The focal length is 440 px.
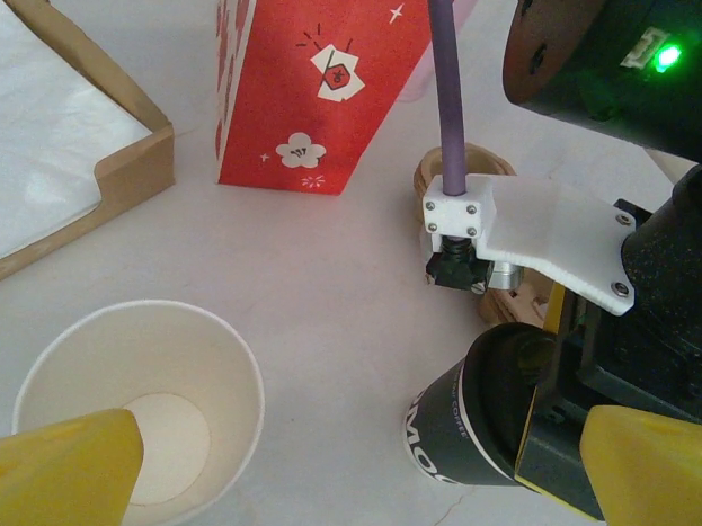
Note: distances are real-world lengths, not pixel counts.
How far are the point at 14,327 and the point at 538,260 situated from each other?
11.34 inches

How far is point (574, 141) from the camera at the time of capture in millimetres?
593

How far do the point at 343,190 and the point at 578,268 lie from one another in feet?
0.906

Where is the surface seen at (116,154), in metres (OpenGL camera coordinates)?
(-0.149, 0.069, -0.281)

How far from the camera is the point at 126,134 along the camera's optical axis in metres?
0.326

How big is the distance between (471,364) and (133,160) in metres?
0.244

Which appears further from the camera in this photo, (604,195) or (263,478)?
(604,195)

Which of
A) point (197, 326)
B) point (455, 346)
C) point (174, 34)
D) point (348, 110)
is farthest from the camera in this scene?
point (174, 34)

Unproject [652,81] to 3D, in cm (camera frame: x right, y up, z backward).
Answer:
(5.7, 3.5, -8.3)

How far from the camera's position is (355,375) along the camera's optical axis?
320 mm

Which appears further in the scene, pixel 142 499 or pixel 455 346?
pixel 455 346

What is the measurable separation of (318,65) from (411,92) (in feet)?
0.817

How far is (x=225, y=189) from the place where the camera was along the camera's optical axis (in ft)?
1.185

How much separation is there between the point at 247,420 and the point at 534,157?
1.589 feet

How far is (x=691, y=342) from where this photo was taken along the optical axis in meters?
0.138

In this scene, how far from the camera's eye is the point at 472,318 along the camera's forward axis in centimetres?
38.3

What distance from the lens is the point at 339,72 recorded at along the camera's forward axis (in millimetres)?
281

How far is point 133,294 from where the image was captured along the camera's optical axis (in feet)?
0.966

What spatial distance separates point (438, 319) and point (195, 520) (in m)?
0.225

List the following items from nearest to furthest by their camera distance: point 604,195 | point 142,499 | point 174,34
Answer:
point 142,499 < point 174,34 < point 604,195

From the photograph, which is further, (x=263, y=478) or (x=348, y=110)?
(x=348, y=110)

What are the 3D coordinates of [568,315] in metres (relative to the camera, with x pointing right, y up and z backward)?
(0.082, -0.020, -0.165)

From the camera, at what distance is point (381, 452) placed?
29.8cm
